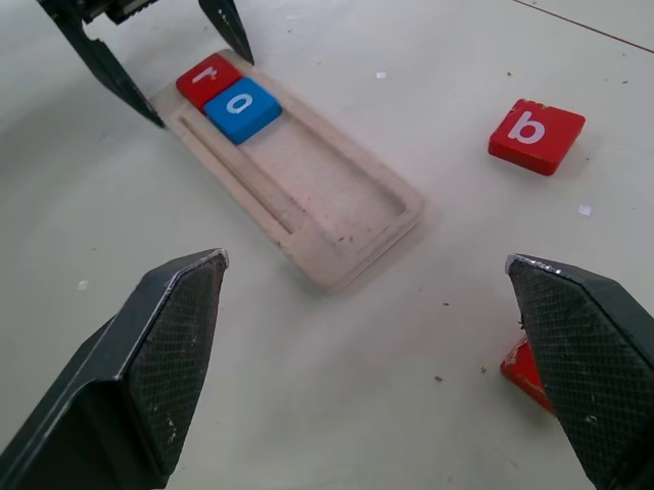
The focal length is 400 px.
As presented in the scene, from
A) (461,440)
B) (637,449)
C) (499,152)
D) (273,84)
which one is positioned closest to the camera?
(637,449)

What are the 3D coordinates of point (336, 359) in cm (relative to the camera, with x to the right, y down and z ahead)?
(0.5, 4.2, 14.7)

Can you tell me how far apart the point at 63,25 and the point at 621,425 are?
273mm

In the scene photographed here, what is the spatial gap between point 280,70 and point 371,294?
162mm

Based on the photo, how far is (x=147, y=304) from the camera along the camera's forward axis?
6.8 centimetres

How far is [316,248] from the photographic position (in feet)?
0.557

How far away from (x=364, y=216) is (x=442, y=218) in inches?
1.29

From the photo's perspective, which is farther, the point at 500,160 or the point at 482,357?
the point at 500,160

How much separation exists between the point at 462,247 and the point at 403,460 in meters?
0.080

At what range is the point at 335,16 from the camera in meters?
0.264

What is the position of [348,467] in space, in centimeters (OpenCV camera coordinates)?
(0.8, 7.2, 12.9)

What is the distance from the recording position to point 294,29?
265mm

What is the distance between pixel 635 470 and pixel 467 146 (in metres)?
0.149

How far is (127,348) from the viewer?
6.0 cm

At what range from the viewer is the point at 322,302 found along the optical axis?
15.8 centimetres

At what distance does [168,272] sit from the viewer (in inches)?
3.06

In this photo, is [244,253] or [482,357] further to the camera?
[244,253]

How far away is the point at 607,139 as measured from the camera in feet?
0.564

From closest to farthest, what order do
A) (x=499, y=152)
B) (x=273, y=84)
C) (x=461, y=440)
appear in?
(x=461, y=440), (x=499, y=152), (x=273, y=84)

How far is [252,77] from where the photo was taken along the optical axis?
0.238 metres

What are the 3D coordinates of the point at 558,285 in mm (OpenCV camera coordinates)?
(47, 8, 80)

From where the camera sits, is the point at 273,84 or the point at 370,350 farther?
the point at 273,84

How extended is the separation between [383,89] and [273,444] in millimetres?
182
